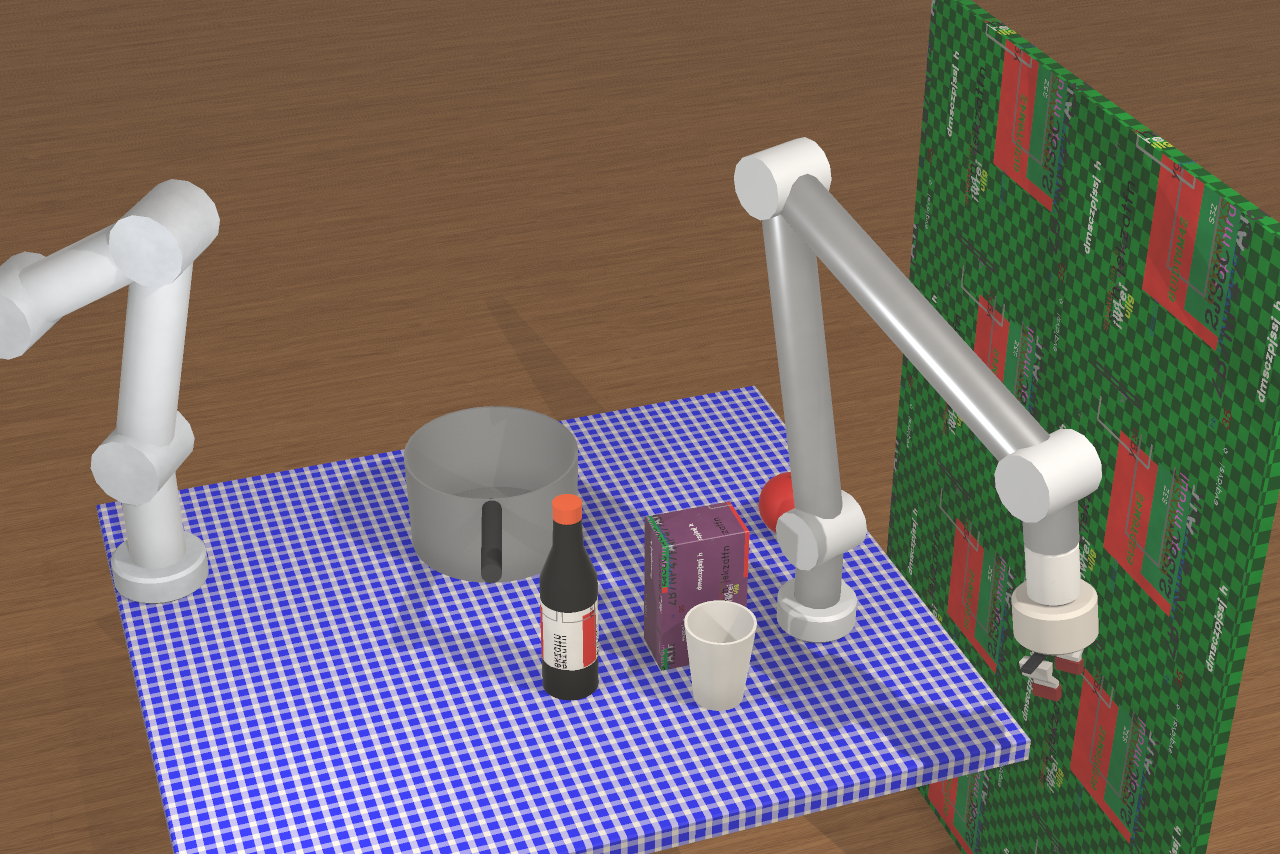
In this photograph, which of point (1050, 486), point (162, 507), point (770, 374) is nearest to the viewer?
point (1050, 486)

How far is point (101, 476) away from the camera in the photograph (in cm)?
221.2

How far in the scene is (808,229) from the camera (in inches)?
78.85

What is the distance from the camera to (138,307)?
6.881 feet

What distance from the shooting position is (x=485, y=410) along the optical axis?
242.5 centimetres

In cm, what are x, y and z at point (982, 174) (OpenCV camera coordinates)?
(41.2, -30.4, 245.5)

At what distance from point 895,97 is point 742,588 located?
321.2 cm

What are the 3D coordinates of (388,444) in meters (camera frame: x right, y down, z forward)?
(-0.465, 0.032, 3.776)

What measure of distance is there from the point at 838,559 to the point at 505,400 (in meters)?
1.786

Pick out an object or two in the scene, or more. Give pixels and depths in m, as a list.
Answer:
- box (690,572): 2.129 m
- cup (719,652): 2.078 m

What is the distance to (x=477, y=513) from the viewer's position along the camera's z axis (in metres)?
2.268

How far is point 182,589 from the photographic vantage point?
2.284 meters

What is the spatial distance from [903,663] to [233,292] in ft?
7.961

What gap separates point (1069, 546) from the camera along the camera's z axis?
1.885 metres

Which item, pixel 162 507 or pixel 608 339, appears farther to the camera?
pixel 608 339

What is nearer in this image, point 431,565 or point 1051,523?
point 1051,523

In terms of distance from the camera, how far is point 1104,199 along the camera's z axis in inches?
86.52

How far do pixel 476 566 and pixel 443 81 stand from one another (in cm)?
313.4
